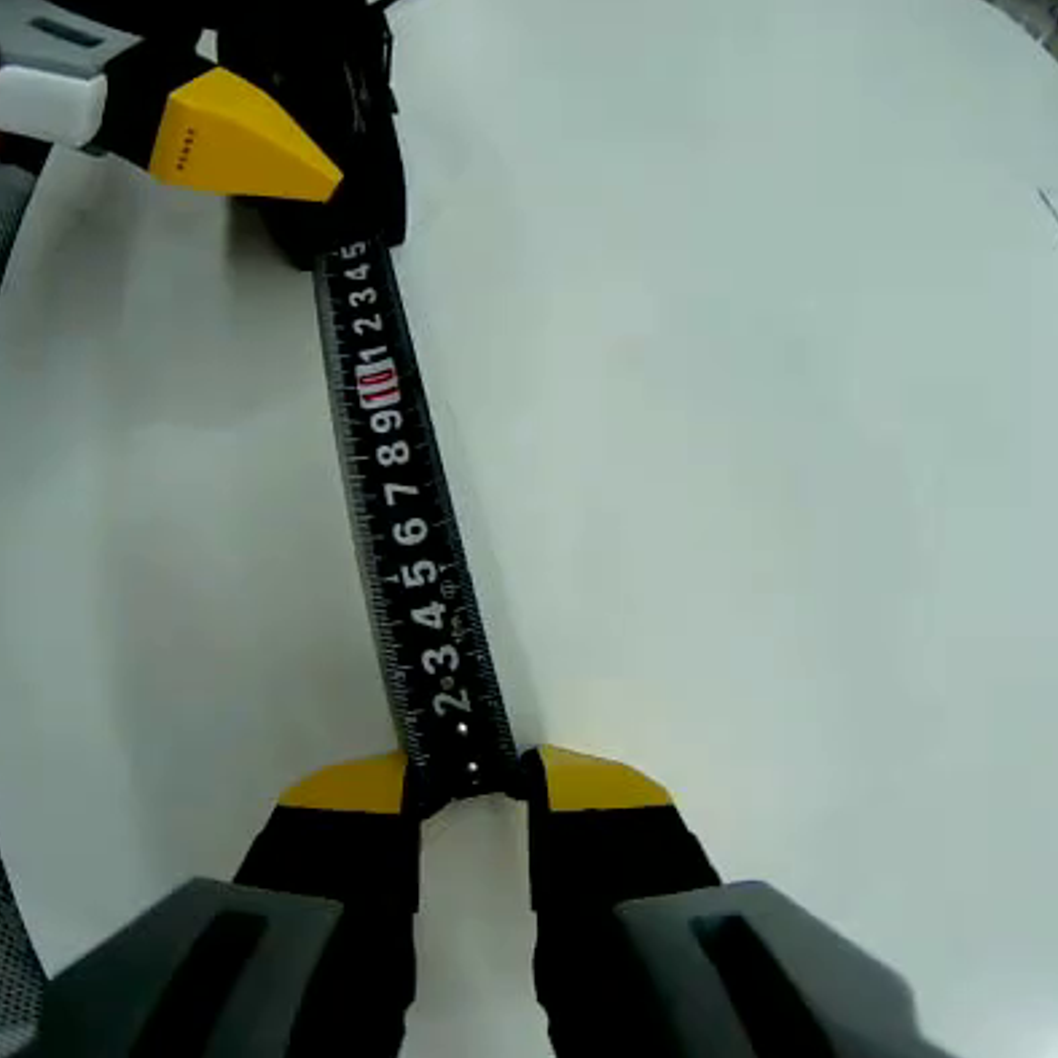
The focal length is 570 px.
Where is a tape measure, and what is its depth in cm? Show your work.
Position in the image: (433, 651)
Endpoints: (355, 535), (451, 511)
Apparent size = sqrt((451 - 355)^2 + (535 - 511)^2) = 99 px
True size: about 2.2 cm
Depth = focal length * true size / apparent size = 570 * 2.2 / 99 = 12.7 cm
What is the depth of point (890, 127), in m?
0.19
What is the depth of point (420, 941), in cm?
11.2
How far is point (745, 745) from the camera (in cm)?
12.3
